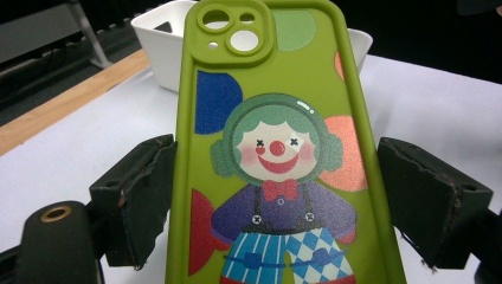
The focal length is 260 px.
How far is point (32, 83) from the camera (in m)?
1.574
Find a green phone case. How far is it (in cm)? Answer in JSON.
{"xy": [281, 220], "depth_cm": 8.0}
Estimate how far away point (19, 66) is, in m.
1.685
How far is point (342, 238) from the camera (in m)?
0.078
